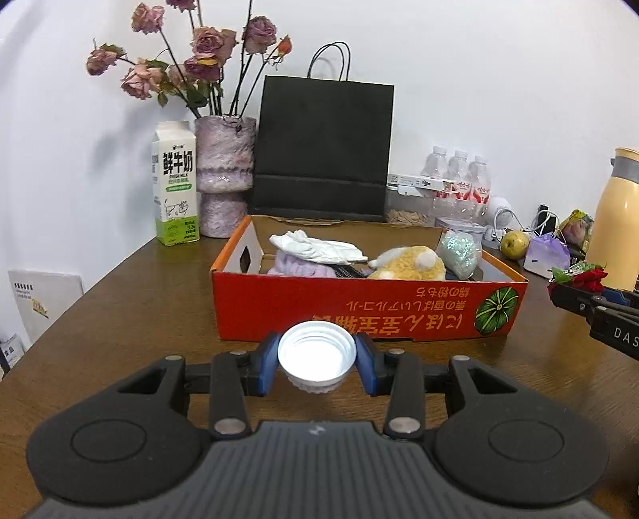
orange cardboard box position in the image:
column 360, row 310
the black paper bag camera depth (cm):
52.4
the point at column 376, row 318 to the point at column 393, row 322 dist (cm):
1.7
